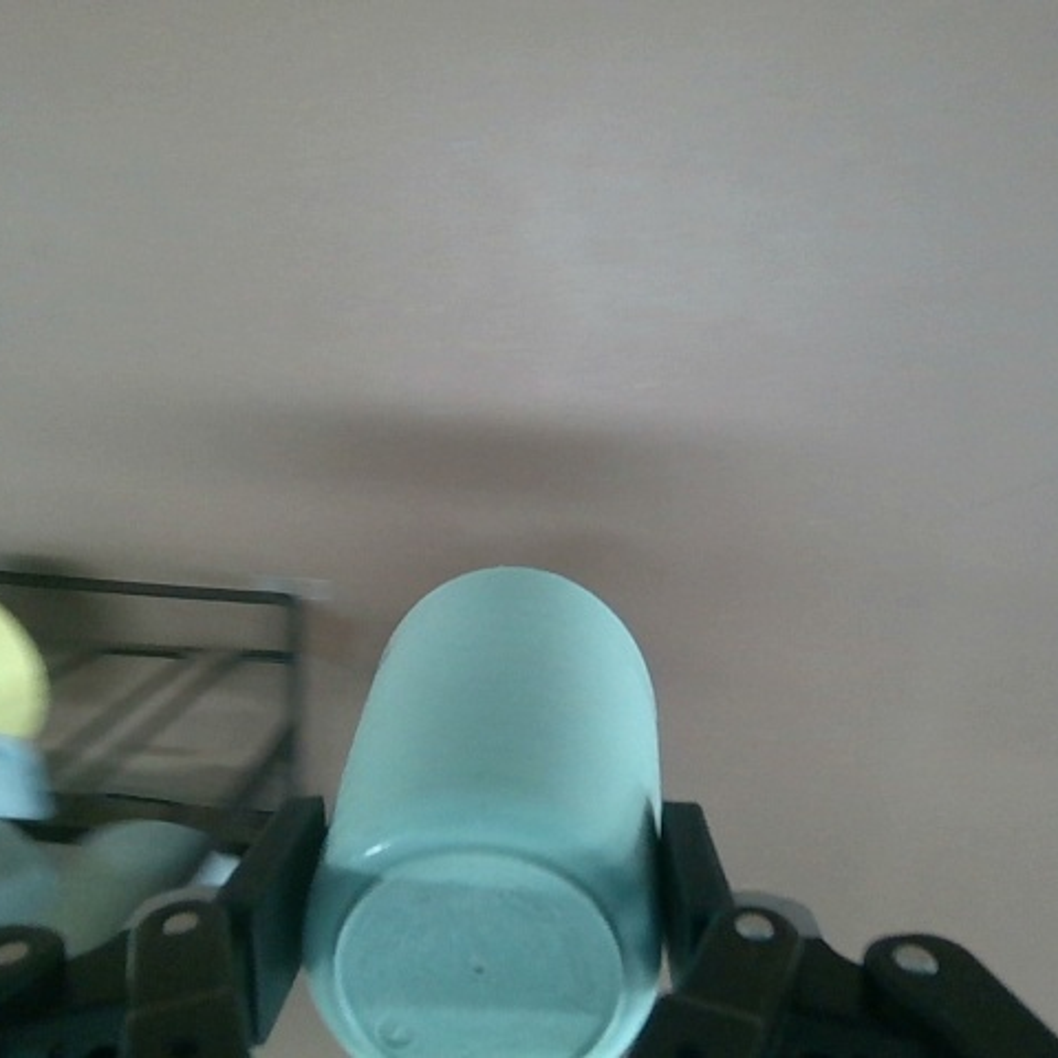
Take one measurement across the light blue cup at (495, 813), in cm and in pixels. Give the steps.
Real size ≈ 5.5 cm
Edges: (335, 811), (657, 816)
Size in the image = √((657 − 335)² + (816 − 811)²) = 322 px
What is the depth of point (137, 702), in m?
0.39
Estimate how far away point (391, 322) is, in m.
0.36
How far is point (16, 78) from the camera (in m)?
0.34
